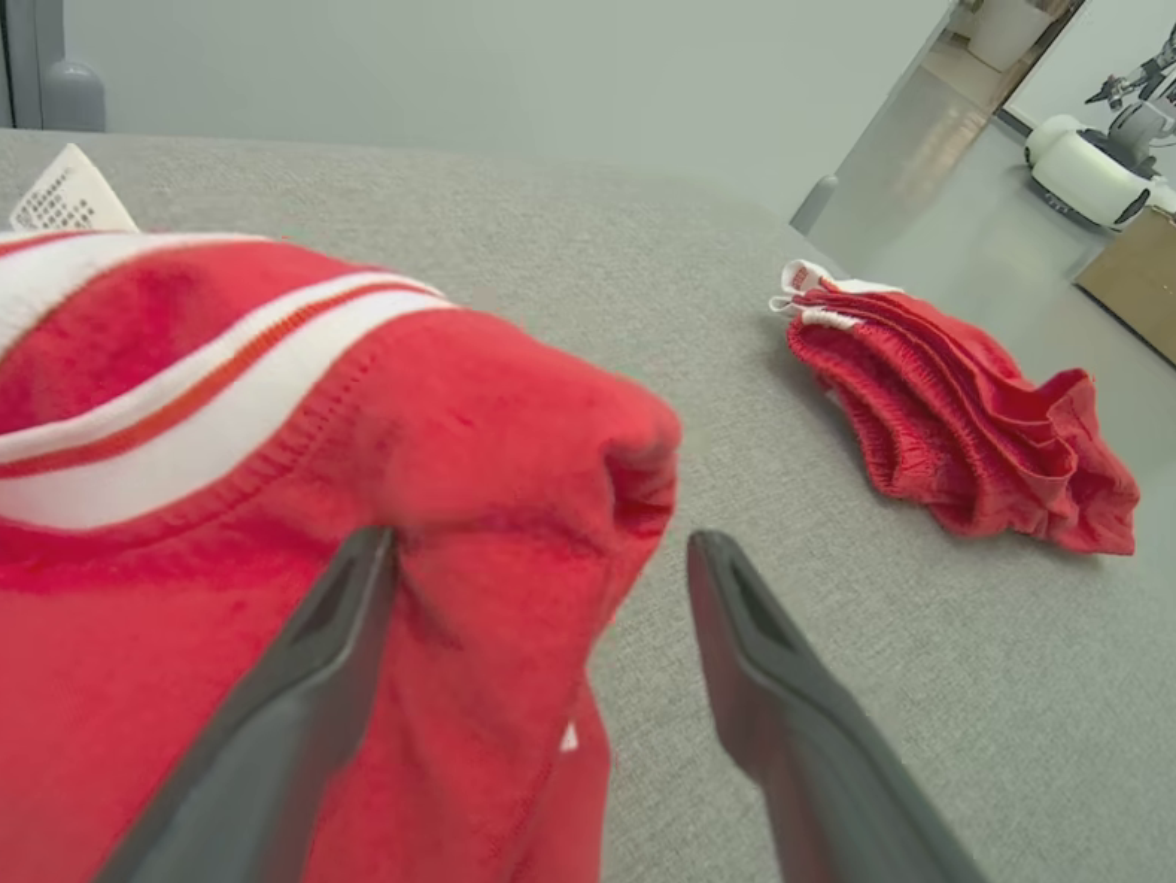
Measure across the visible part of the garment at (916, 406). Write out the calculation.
True span ≈ 17.2 cm
Edge pixels: (795, 353), (1136, 503)
Apparent span = sqrt((1136 - 795)^2 + (503 - 353)^2) = 373 px
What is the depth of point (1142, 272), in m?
2.023
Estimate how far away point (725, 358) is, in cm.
32.5
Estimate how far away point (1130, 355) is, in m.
2.019
